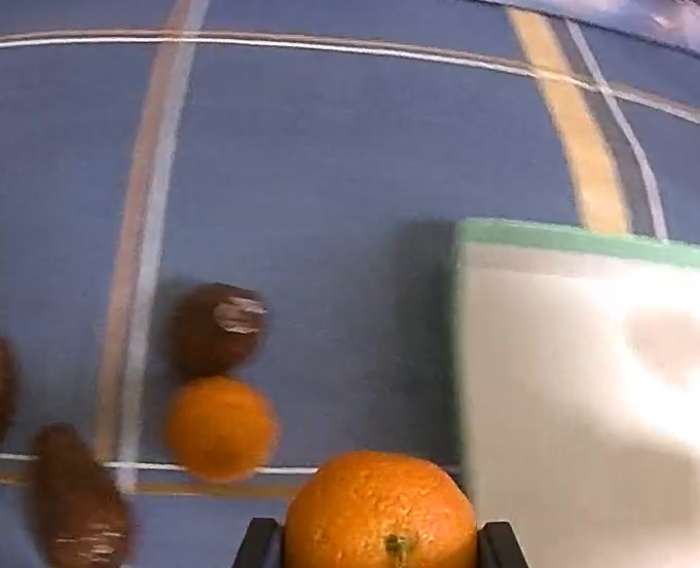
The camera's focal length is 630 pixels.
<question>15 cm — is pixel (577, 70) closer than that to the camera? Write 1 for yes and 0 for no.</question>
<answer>0</answer>
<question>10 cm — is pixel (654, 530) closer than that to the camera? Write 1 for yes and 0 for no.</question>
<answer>0</answer>
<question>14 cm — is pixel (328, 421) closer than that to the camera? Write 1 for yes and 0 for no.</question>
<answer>0</answer>
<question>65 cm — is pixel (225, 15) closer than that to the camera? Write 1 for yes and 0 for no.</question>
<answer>1</answer>
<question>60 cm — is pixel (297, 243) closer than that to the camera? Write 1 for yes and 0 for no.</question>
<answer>1</answer>
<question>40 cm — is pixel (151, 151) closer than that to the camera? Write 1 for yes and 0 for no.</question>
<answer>1</answer>
